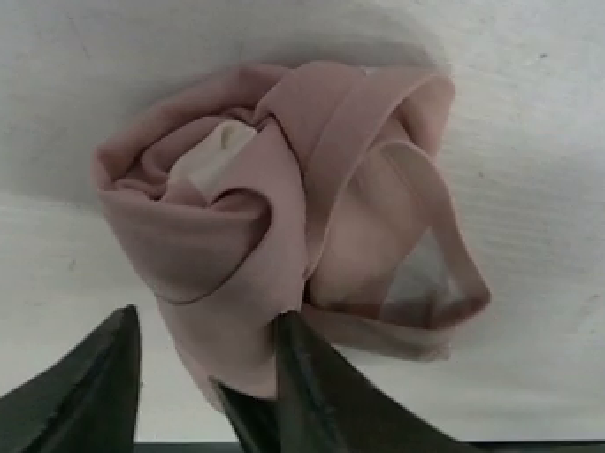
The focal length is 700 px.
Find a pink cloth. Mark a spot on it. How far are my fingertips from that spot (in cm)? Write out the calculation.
Where the fingertips would meet: pixel (211, 321), depth ≈ 14.9 cm
Pink cloth: pixel (319, 211), depth ≈ 13.3 cm
Forward = object depth − fingertip depth = 13.3 − 14.9 = -1.6 cm
Right of the fingertips ≈ 2.1 cm
Down from the fingertips ≈ -2.3 cm
Distance = √(forward² + right² + down²) = √((-1.6)² + 2.1² + (-2.3)²) = 3.5 cm
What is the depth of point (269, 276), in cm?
13.0
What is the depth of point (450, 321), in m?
0.171
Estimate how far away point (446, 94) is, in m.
0.145
